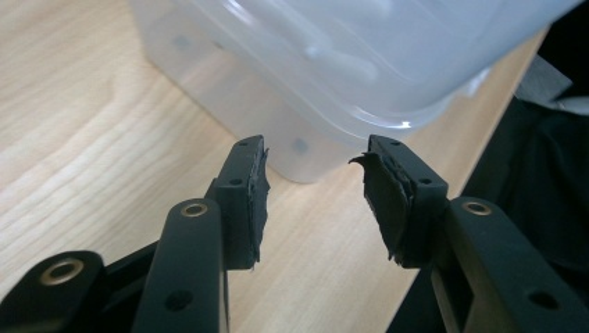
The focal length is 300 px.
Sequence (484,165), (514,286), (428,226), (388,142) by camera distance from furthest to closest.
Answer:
(484,165)
(388,142)
(428,226)
(514,286)

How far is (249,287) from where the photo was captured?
19.2cm

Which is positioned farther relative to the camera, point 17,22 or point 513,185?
point 513,185

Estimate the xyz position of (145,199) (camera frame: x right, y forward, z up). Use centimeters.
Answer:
(-9.4, 19.0, -2.1)

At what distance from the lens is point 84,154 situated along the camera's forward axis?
188mm

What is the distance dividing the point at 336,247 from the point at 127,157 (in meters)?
0.154

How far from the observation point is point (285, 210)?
21.2cm

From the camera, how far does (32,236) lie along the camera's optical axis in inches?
6.68

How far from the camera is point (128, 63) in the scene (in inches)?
8.37

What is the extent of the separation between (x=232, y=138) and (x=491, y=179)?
26.3cm

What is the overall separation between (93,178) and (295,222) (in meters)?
0.132

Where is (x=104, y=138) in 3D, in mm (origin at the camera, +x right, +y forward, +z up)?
(-122, 194, 18)

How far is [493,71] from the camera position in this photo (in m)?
0.312

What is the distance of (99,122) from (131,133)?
2.1 centimetres

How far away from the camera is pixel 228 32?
12.5cm

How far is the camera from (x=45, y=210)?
0.175m

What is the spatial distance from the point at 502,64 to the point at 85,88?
1.267ft

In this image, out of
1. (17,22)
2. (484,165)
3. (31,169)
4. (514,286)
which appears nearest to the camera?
(514,286)

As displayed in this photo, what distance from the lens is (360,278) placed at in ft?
0.698

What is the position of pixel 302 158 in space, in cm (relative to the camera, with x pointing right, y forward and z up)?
(0.6, 18.6, 0.4)

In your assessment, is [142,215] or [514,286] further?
[142,215]

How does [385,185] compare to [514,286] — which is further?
[385,185]

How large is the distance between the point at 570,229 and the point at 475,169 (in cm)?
9.4
